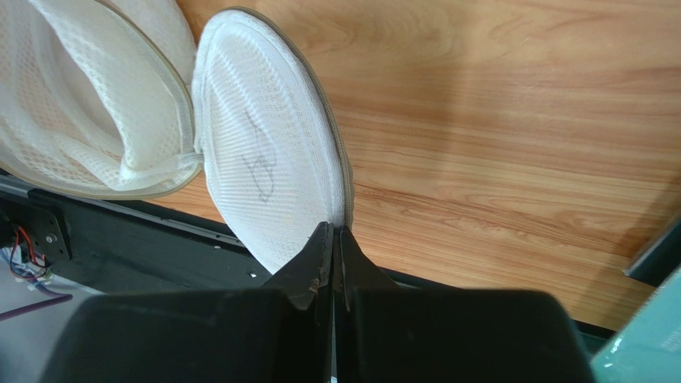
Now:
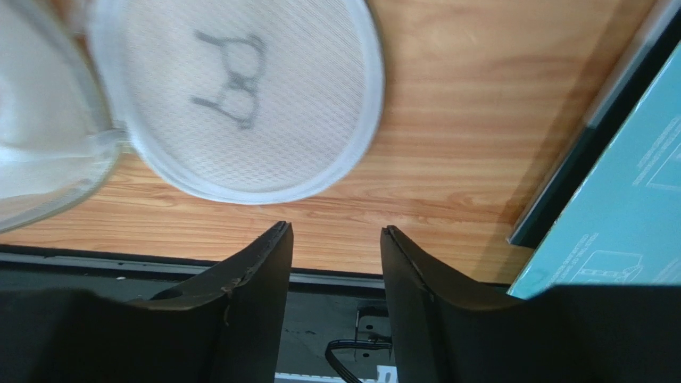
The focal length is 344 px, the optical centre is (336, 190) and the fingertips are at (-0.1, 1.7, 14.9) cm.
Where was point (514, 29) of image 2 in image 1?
[661, 39]
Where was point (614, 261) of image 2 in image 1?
out of view
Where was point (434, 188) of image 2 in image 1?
[542, 202]
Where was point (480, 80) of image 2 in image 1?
[612, 90]
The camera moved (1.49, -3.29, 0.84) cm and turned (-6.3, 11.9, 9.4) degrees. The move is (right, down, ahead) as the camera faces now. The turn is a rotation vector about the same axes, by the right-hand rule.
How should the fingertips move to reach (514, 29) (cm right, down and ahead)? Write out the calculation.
In image 1: (661, 39)
Lens distortion: small
Without the rotation = (661, 39) rotated by (6.3, -11.9, -9.4) degrees = (533, -24)
Disparity in y = -24 - 29 = -53 px
Pixels from centre = -24 - 190 = -214 px
Depth = (focal length · move down - pixels from centre · move ahead) / disparity = (344 · (-3.29) - (-214) · 0.84) / (-53) = (-1131.76 - (-179.76)) / (-53) = -952 / (-53) = 18.0 cm
Right of the camera ≈ 9.5 cm
Down from the camera ≈ -8.5 cm
Offset = (right, down, depth) - fingertips = (9.5, -8.5, 18.0) - (-0.1, 1.7, 14.9) = (9.6, -10.2, 3.1) cm
Between the fingers? no
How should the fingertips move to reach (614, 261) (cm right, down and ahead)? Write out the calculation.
In image 1: out of view, so can't triangulate
Estimated depth ≈ 20.8 cm
Right of the camera ≈ 17.1 cm
Down from the camera ≈ 4.4 cm
Offset = (right, down, depth) - fingertips = (17.1, 4.4, 20.8) - (-0.1, 1.7, 14.9) = (17.2, 2.7, 5.9) cm
Between the fingers? no
